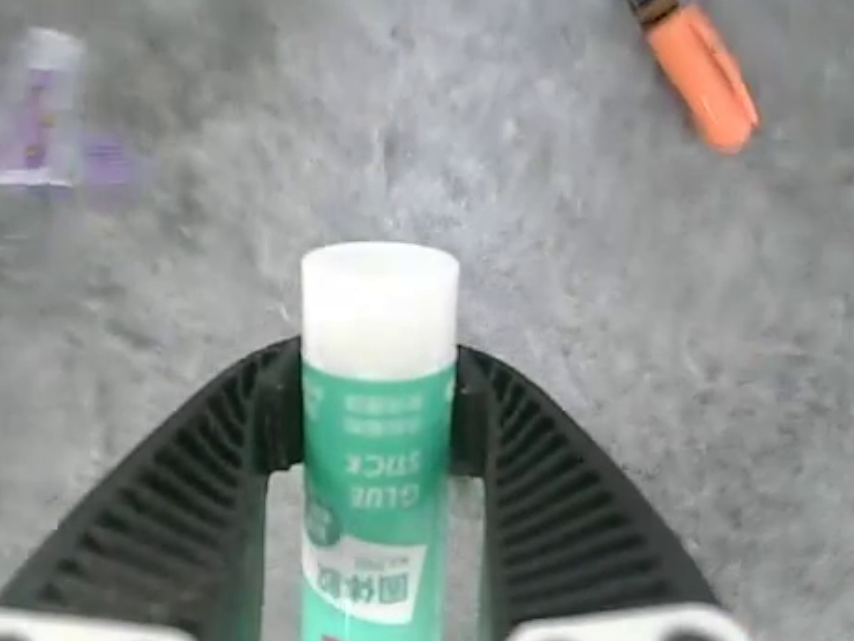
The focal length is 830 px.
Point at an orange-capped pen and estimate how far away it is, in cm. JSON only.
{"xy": [693, 54], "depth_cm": 23.3}
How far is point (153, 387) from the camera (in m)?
0.254
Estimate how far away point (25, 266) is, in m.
0.248
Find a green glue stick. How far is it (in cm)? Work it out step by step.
Position in the image: (379, 298)
Opposite edges: (305, 459), (448, 459)
Size in pixels = 448 - 305 = 143 px
Actual size ≈ 2.0 cm
Distance from the camera = focal length · actual size / size in pixels = 830 · 2.0 / 143 = 11.6 cm
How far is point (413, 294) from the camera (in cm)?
11.3
